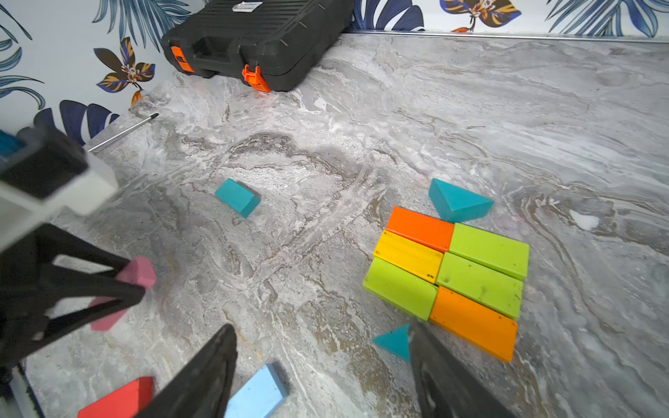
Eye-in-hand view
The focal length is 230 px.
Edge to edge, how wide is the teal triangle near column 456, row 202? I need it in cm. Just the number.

3.4

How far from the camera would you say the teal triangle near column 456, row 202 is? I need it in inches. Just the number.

9.1

